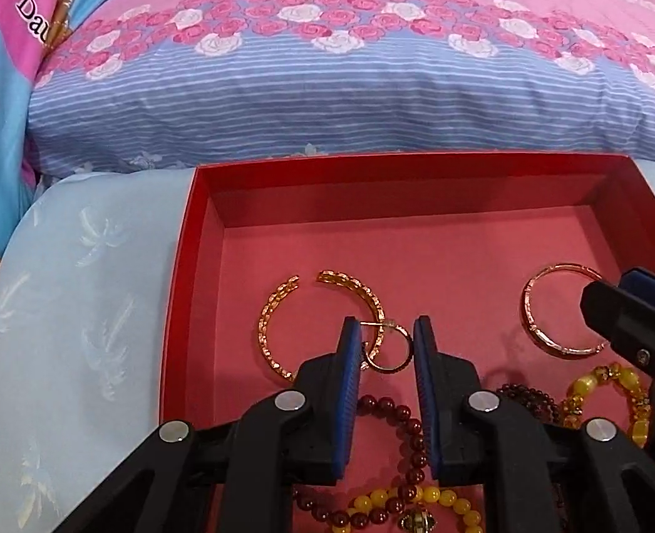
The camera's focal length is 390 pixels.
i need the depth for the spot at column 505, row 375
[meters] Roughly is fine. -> 0.16 meters.
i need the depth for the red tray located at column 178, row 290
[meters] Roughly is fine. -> 0.14 meters.
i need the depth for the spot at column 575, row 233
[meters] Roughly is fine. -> 0.19 meters.
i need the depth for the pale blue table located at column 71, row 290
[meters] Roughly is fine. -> 0.20 meters.
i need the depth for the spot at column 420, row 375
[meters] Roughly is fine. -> 0.10 meters.
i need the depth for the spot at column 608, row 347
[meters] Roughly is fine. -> 0.16 meters.
